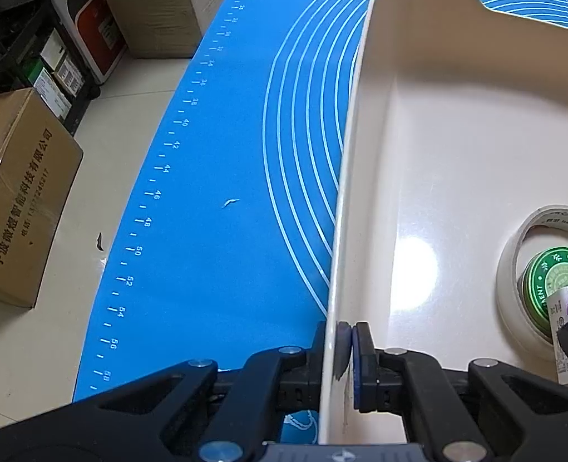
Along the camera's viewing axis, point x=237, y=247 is 24.2 cm out.
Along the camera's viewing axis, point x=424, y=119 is 26.0 cm out.
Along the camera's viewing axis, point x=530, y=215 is 20.1 cm out.
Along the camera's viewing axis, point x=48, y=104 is 83.3 cm out.
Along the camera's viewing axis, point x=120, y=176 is 86.9 cm out.
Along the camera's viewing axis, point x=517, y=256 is 19.2 cm out.
